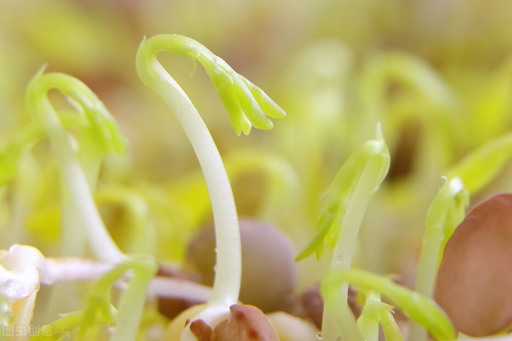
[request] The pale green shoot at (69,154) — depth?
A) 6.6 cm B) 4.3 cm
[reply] B)
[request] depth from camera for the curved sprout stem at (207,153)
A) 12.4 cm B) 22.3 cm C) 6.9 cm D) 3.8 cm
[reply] D)
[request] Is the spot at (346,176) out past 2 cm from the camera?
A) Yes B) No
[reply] A)
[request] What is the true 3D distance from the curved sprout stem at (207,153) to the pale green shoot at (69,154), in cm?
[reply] 0.8 cm.
